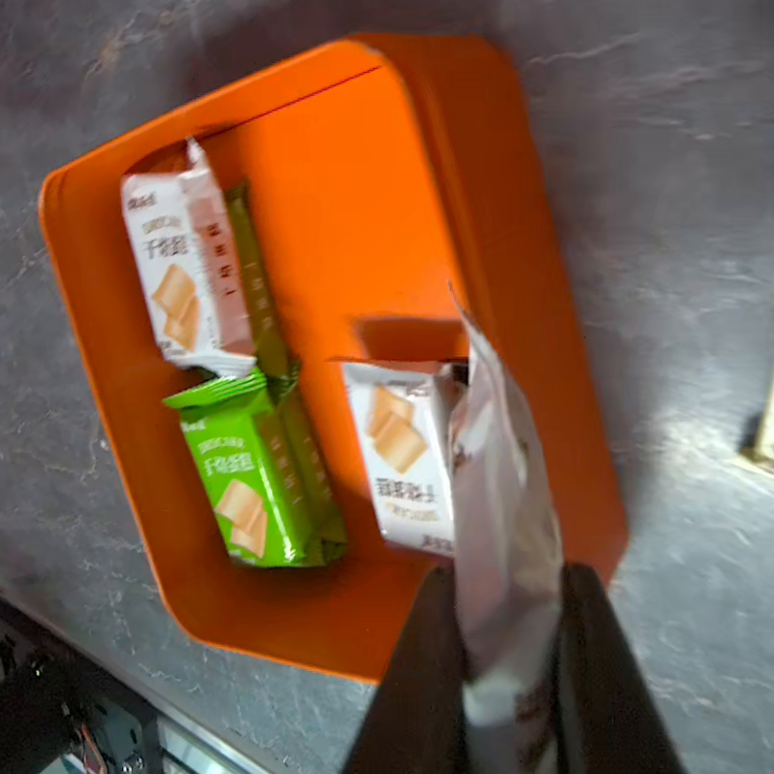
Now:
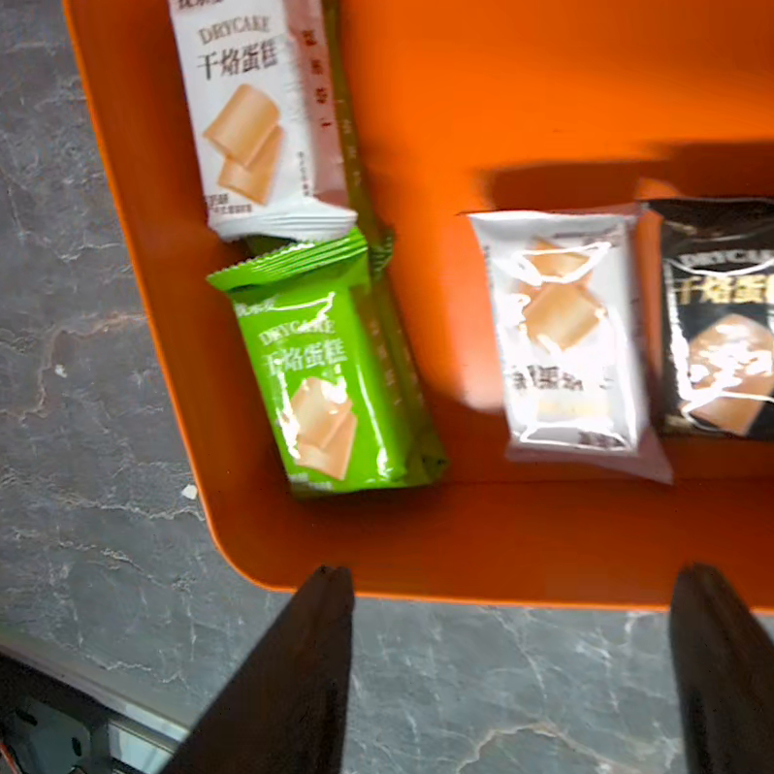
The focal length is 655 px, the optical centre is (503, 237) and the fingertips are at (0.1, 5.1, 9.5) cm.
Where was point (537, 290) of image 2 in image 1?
[381, 423]
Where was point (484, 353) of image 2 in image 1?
[361, 463]
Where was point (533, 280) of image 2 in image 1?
[378, 415]
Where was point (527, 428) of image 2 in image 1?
[387, 527]
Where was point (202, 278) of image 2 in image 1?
[159, 400]
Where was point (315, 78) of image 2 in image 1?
[219, 259]
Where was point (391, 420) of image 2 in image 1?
[291, 515]
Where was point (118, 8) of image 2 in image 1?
[86, 212]
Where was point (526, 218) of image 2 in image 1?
[368, 368]
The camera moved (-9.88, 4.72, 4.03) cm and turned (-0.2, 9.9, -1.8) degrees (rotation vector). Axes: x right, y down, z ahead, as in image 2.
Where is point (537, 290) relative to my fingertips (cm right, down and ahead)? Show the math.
In image 1: (381, 423)
Lens distortion: small
Without the rotation = (381, 423) rotated by (0.2, -9.9, 1.8) degrees = (253, 424)
Shift in x = 253 − 537 = -284 px
Pixels from centre = 253 − 503 = -250 px
Depth = (focal length × move right − pixels from centre × move ahead) ÷ shift = (655 × (-9.88) − (-250) × 4.03) ÷ (-284) = (-6471.4 − (-1007.5)) ÷ (-284) = -5463.9 ÷ (-284) = 19.2 cm
Right of the camera = (x − centre x) × depth ÷ focal length = (537 − 503) × 19.2 ÷ 655 = 1.0 cm
Down from the camera = (y − centre y) × depth ÷ focal length = (290 − 237) × 19.2 ÷ 655 = 1.6 cm
Offset = (right, down, depth) − fingertips = (1.0, 1.6, 19.2) − (0.1, 5.1, 9.5) = (0.9, -3.5, 9.7) cm
Between the fingers? no
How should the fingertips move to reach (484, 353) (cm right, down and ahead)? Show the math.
In image 1: (361, 463)
Lens distortion: small
Without the rotation = (361, 463) rotated by (0.2, -9.9, 1.8) degrees = (229, 466)
Shift in x = 229 − 484 = -255 px
Pixels from centre = 229 − 503 = -274 px
Depth = (focal length × move right − pixels from centre × move ahead) ÷ shift = (655 × (-9.88) − (-274) × 4.03) ÷ (-255) = (-6471.4 − (-1104.22)) ÷ (-255) = -5367.18 ÷ (-255) = 21.0 cm
Right of the camera ≈ -0.6 cm
Down from the camera ≈ 3.5 cm
Offset = (right, down, depth) − fingertips = (-0.6, 3.5, 21.0) − (0.1, 5.1, 9.5) = (-0.7, -1.6, 11.5) cm
Between the fingers? no
